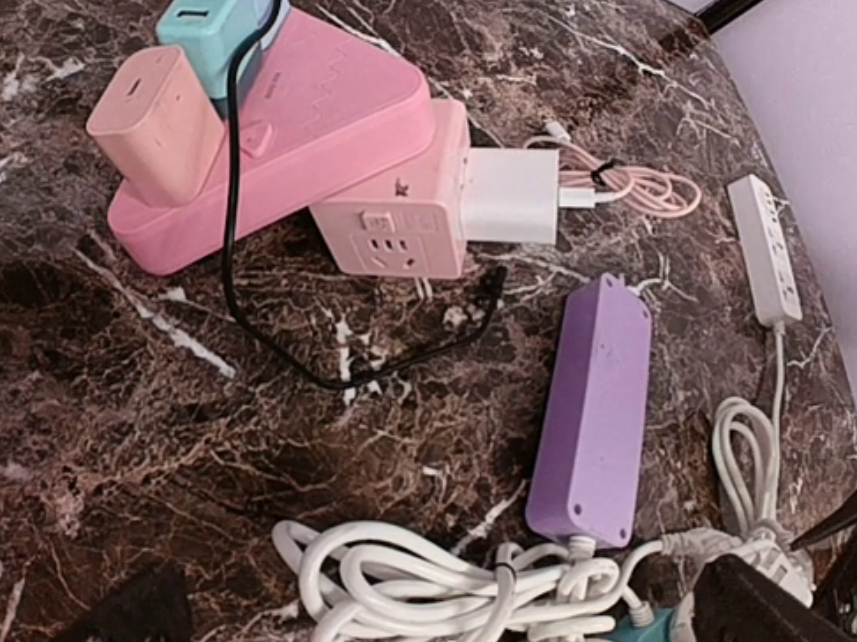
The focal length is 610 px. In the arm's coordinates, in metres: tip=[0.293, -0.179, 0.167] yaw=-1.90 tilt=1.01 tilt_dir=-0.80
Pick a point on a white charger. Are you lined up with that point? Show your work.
White charger: pixel (508, 196)
Spot straight below the gripper: (217, 564)
Error right in the image ≈ 0.086 m
Error up in the image ≈ 0.150 m
Image right, in the arm's axes = (cos(yaw), sin(yaw)) = (cos(-1.90), sin(-1.90)) = (-0.323, -0.946)
Image up, in the arm's axes = (-sin(yaw), cos(yaw)) = (0.946, -0.323)
Move = error right × image right + error up × image up = 0.086 × (-0.323, -0.946) + 0.150 × (0.946, -0.323) = (0.114, -0.130) m
Target = tip + move = (0.293, -0.179) + (0.114, -0.130) = (0.407, -0.309) m
Length of the move = √(0.114² + (-0.130)²) = 0.173 m
Lined up (within 0.02 m)? 0.173 ≥ 0.02, so no
